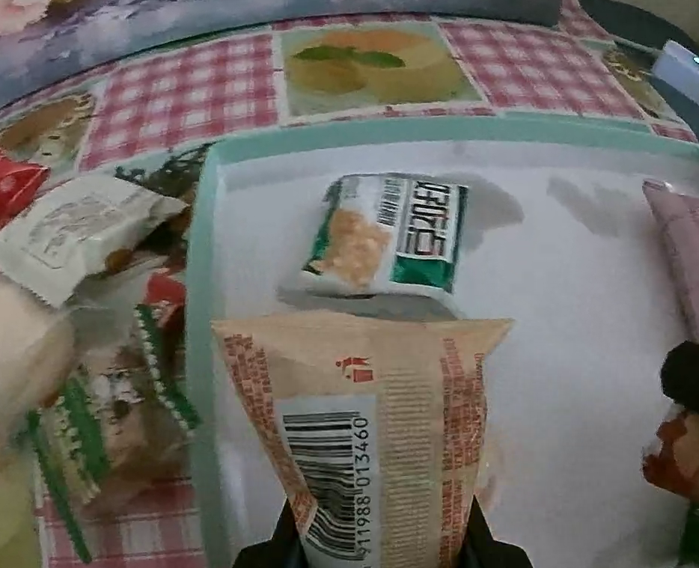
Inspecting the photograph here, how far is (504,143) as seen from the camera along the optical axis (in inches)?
8.59

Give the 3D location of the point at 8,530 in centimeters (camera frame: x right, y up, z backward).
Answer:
(-15.2, -9.4, -13.7)

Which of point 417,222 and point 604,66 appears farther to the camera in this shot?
point 604,66

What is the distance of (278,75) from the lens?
0.275 m

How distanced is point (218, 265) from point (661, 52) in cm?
39.9

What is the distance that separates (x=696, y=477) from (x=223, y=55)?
35.0 centimetres

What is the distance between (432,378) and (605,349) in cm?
12.7

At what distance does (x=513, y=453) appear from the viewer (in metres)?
0.152

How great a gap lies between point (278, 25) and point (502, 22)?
179mm

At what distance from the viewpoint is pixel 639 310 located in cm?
18.3

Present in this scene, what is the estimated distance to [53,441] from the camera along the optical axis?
0.132m

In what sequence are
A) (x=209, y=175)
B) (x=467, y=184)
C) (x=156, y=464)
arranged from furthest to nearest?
(x=467, y=184) > (x=209, y=175) > (x=156, y=464)

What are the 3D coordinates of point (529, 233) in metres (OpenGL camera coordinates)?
(0.083, 0.027, -0.204)

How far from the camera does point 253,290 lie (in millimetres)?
187

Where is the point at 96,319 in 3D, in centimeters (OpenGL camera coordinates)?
(-11.1, -1.0, -18.0)

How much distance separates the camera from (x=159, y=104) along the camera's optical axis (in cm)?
26.6

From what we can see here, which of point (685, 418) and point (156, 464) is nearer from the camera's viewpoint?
point (685, 418)

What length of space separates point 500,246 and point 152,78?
261mm

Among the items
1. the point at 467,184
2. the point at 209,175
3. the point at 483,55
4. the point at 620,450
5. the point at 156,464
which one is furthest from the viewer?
the point at 483,55

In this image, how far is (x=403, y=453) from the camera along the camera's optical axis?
0.082m

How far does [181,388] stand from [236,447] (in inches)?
1.29

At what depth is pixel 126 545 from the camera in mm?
137

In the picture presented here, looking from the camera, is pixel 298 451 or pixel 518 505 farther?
pixel 518 505
